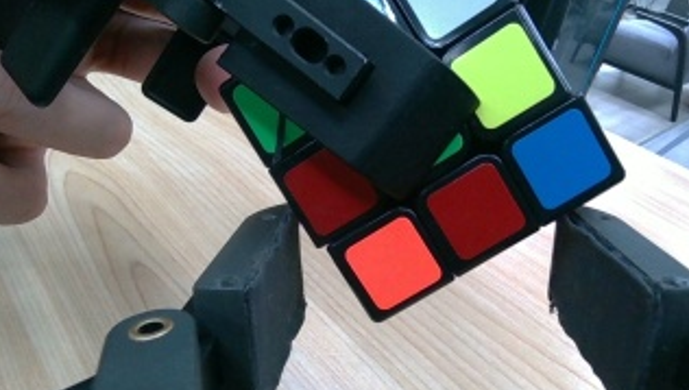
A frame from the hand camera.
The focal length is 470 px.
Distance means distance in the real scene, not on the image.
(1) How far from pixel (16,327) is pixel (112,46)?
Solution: 12.2 centimetres
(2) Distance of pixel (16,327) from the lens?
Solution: 19.3 centimetres
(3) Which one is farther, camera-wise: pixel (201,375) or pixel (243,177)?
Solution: pixel (243,177)
